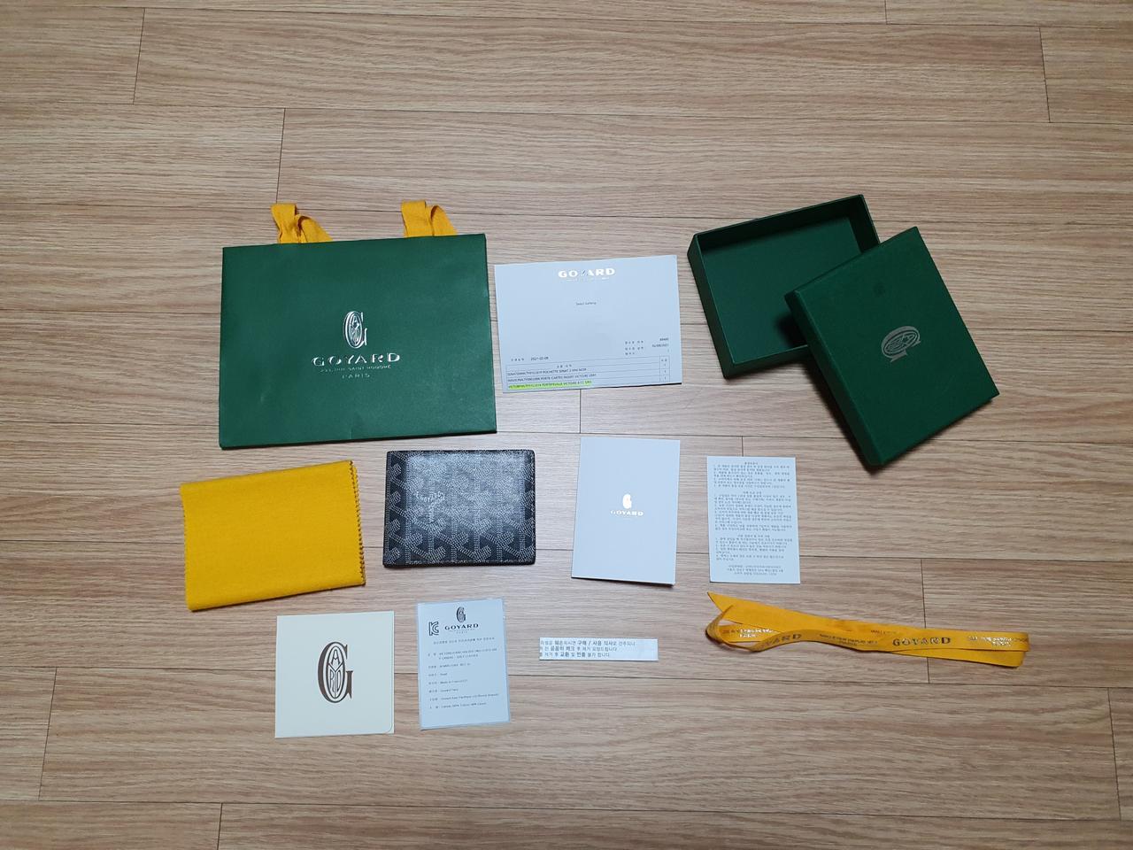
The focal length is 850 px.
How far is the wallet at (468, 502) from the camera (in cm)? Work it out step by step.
Endpoints: (384, 509), (535, 509)
True span ≈ 11.9 cm
Span in the image = 535 − 384 = 151 px
Distance from the camera = focal length × true span ÷ span in the image = 850 × 11.9 ÷ 151 = 67.0 cm
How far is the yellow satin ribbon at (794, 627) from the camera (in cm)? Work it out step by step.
Endpoints: (712, 619), (1023, 660)
True span ≈ 24.0 cm
Span in the image = √((1023 − 712)² + (660 − 619)²) = 314 px
Distance from the camera = focal length × true span ÷ span in the image = 850 × 24.0 ÷ 314 = 65.0 cm
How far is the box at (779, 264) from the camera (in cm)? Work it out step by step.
Endpoints: (697, 289), (879, 240)
True span ≈ 15.4 cm
Span in the image = √((879 − 697)² + (289 − 240)²) = 188 px
Distance from the camera = focal length × true span ÷ span in the image = 850 × 15.4 ÷ 188 = 69.6 cm
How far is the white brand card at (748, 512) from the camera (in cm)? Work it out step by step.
Endpoints: (753, 457), (753, 583)
True span ≈ 10.1 cm
Span in the image = 583 − 457 = 126 px
Distance from the camera = focal length × true span ÷ span in the image = 850 × 10.1 ÷ 126 = 68.1 cm
